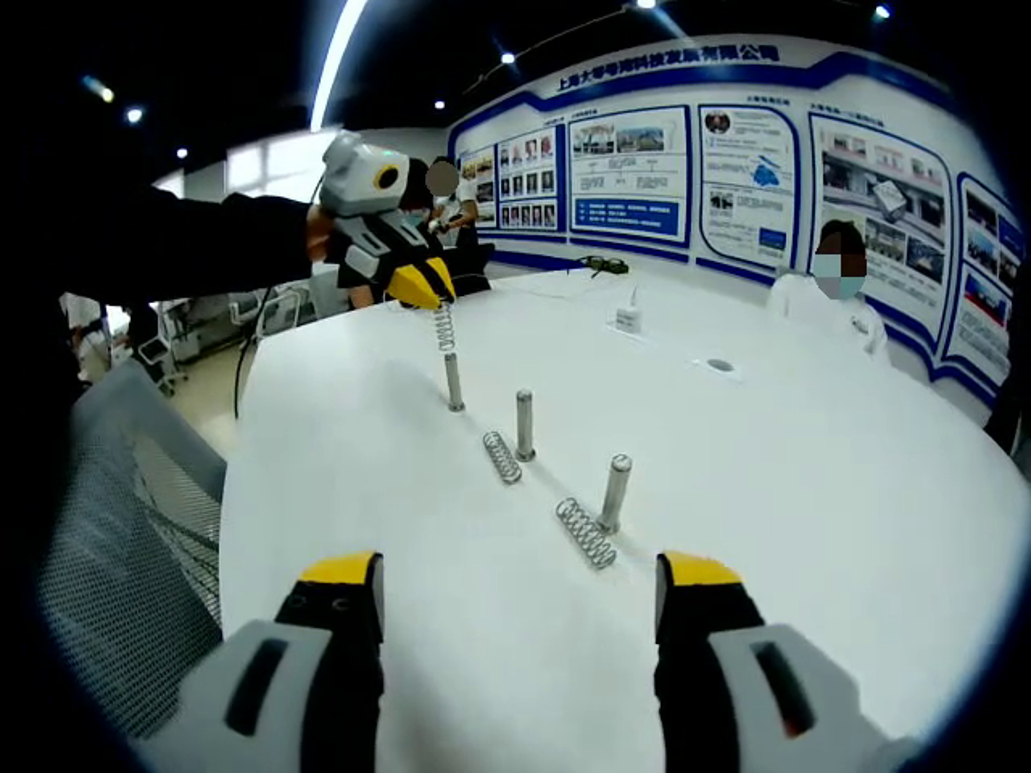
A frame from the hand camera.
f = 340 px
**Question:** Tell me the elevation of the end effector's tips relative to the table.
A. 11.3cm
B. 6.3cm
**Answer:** B. 6.3cm

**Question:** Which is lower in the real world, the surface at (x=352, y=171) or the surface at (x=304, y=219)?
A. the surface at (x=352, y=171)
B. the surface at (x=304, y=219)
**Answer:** B. the surface at (x=304, y=219)

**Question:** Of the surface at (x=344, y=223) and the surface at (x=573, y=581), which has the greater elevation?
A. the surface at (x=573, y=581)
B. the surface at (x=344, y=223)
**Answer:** B. the surface at (x=344, y=223)

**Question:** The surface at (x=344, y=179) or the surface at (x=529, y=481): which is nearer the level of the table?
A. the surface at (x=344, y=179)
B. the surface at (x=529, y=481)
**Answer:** B. the surface at (x=529, y=481)

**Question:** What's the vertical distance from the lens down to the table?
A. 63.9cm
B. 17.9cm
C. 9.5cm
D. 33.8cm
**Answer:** B. 17.9cm

